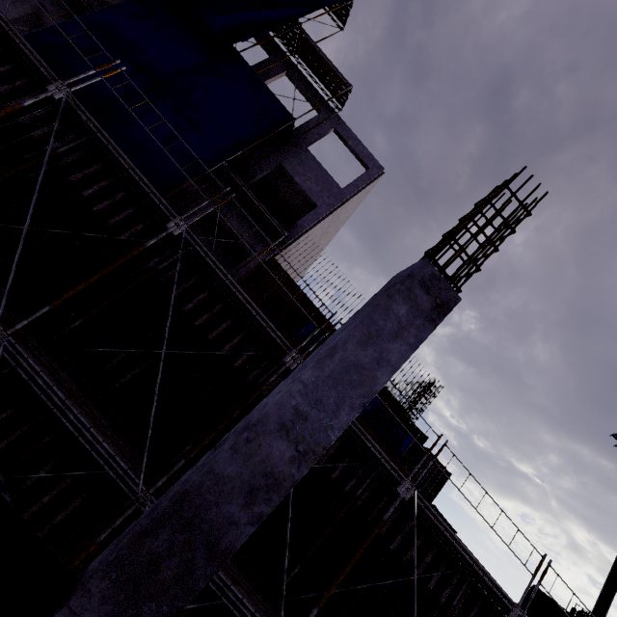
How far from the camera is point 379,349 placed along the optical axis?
2.96 m

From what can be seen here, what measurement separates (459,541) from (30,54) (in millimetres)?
14744

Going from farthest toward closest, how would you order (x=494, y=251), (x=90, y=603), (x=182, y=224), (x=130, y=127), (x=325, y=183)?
(x=325, y=183) > (x=130, y=127) > (x=182, y=224) > (x=494, y=251) > (x=90, y=603)

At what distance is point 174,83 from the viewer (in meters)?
12.9

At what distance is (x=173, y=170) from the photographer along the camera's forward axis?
479 inches

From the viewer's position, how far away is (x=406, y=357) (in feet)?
9.90

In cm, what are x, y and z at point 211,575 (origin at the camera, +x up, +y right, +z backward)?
(-196, -71, -226)

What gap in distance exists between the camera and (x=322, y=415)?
2.70m

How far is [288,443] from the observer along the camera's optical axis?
2580 millimetres

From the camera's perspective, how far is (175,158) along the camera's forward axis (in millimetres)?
12328

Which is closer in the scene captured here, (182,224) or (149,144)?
(182,224)

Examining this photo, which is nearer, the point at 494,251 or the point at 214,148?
the point at 494,251

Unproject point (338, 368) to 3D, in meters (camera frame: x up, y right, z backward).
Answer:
(-0.55, 0.28, -2.82)

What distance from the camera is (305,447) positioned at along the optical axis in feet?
8.55

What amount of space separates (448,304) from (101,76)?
9.18m

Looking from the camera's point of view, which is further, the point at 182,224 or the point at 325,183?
the point at 325,183

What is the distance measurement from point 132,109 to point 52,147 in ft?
18.2

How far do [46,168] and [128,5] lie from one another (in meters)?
10.5

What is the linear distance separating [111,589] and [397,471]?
6.38m

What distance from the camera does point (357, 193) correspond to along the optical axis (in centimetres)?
1647

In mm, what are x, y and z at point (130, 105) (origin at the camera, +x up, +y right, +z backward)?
(8074, -7076, -12273)

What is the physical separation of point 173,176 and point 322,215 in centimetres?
693

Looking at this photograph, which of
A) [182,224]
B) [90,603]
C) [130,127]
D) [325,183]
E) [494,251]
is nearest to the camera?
[90,603]
